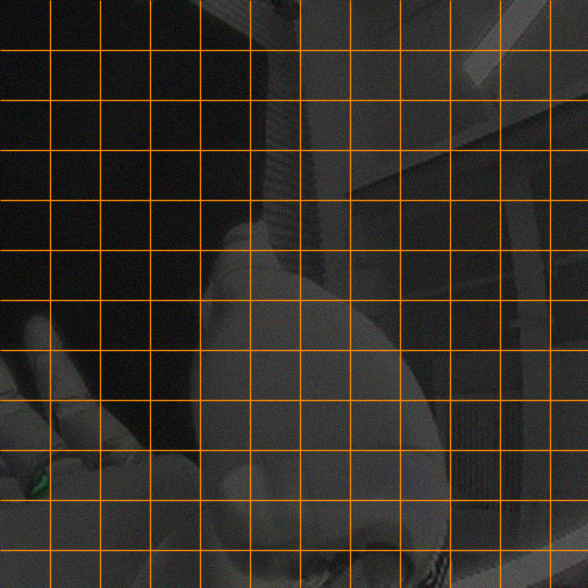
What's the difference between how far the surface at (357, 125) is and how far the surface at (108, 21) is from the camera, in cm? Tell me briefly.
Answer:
Roughly 153cm farther from the camera.
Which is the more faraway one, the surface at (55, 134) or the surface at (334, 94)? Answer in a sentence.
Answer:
The surface at (334, 94) lies farther out.
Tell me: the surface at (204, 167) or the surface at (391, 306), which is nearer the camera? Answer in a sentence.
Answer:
The surface at (204, 167) is the nearer one.
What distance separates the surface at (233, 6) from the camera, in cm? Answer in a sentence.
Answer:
It's 151cm away.
